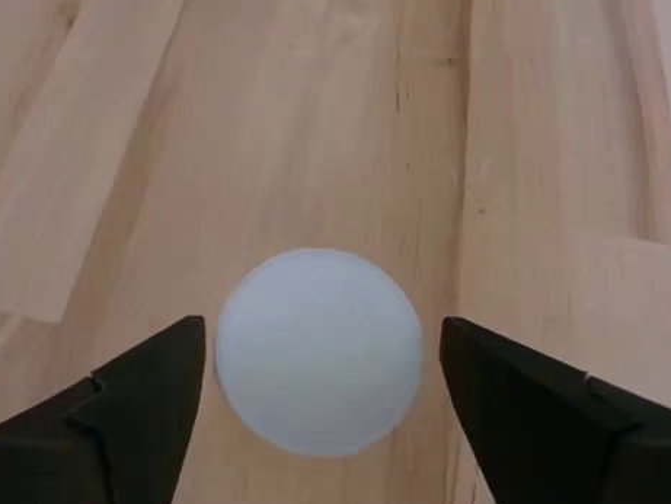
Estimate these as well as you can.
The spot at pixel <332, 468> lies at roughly 15.2 centimetres from the camera.
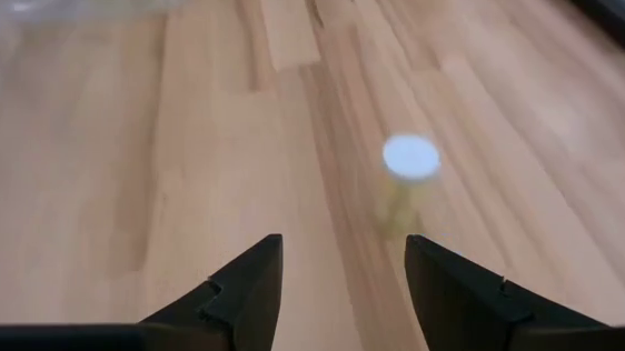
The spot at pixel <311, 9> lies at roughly 35.9 centimetres from the camera.
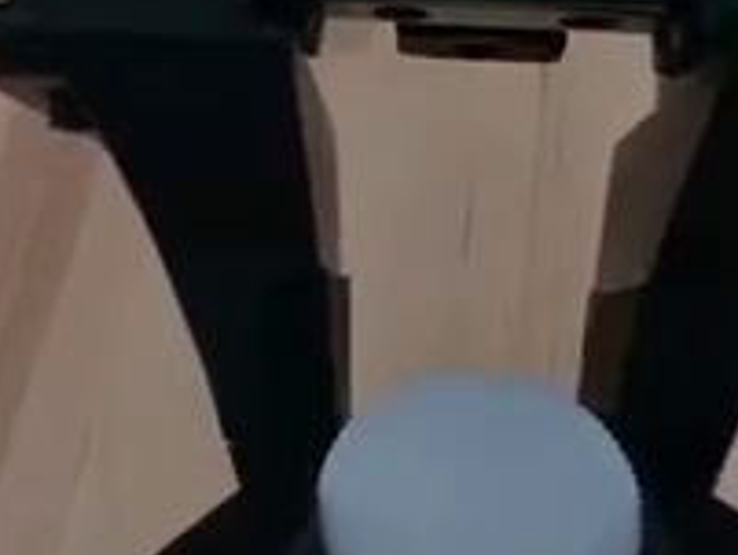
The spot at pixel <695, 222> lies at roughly 11.1 centimetres from the camera.
